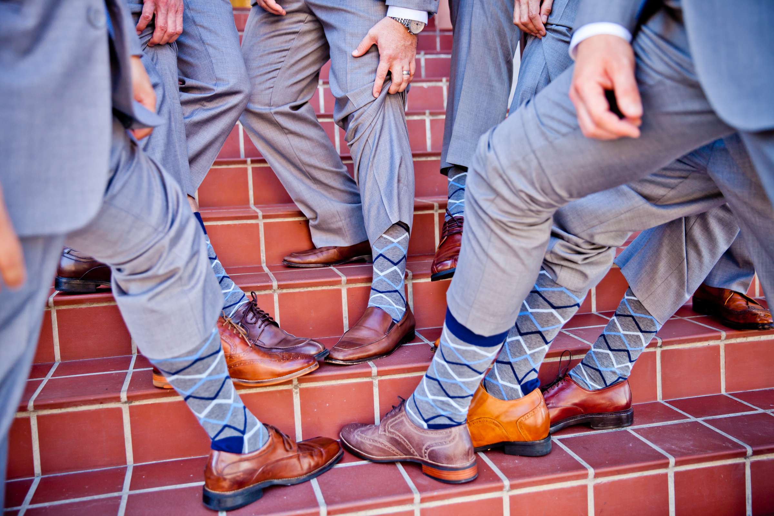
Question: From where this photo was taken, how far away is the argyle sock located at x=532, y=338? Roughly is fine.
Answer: 1.3 m.

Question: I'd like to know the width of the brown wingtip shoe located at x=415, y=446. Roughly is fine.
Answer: 0.1 m.

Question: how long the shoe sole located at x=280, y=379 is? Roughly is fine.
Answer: 0.3 m.

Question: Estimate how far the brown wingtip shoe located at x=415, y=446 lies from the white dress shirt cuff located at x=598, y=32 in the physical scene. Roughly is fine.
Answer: 0.8 m.

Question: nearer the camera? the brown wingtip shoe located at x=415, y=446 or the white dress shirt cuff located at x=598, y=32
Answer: The white dress shirt cuff.

